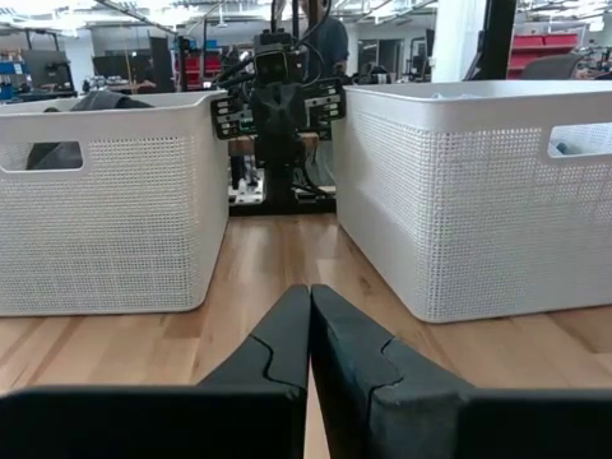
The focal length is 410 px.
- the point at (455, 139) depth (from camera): 36.7 centimetres
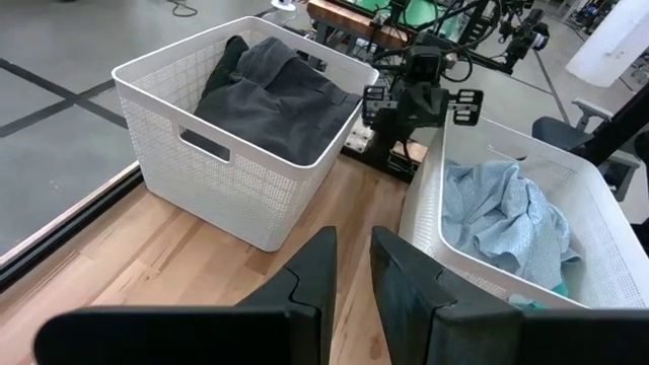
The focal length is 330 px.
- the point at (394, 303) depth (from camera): 7.9 centimetres
